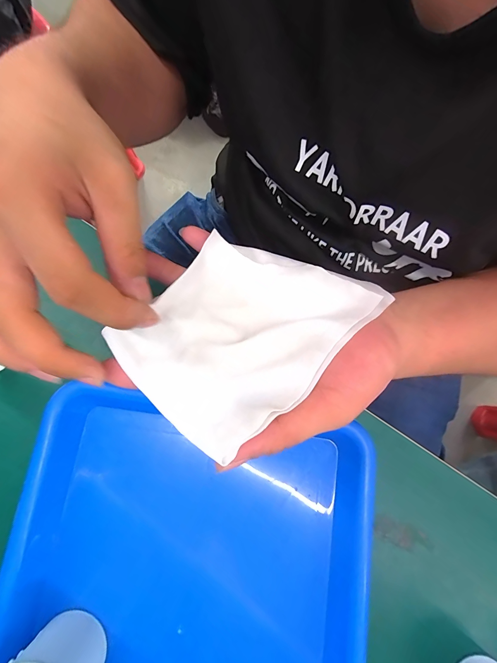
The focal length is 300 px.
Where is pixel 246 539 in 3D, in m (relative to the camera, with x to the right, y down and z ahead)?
(-0.002, 0.163, 0.238)

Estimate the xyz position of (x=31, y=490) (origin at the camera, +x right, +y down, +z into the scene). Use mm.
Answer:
(-154, 113, 216)

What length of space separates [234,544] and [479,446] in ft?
3.44

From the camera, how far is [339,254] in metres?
0.28

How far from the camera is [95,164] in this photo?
0.15 m

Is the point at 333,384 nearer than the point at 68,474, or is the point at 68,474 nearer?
the point at 333,384

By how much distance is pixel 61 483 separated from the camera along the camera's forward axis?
0.22m

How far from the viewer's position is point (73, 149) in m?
0.14

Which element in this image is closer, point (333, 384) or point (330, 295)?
point (333, 384)

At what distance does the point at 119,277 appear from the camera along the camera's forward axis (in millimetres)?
161

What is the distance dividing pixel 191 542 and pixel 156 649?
0.07 m

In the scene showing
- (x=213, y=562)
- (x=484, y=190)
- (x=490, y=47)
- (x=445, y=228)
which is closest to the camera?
(x=490, y=47)

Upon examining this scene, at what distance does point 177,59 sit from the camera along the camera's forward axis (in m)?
0.26

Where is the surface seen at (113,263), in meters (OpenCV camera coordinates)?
(-0.071, -0.036, 0.159)

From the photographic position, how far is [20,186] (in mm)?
123

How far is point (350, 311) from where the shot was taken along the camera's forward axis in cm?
18.4

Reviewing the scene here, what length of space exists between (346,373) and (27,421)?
0.27 metres

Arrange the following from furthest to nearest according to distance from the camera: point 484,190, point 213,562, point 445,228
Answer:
point 213,562 → point 445,228 → point 484,190

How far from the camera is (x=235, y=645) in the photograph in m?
0.22

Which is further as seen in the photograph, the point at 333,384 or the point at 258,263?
the point at 258,263

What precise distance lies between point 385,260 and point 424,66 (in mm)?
144

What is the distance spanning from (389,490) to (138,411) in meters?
0.22

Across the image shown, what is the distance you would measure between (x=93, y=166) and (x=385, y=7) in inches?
6.58
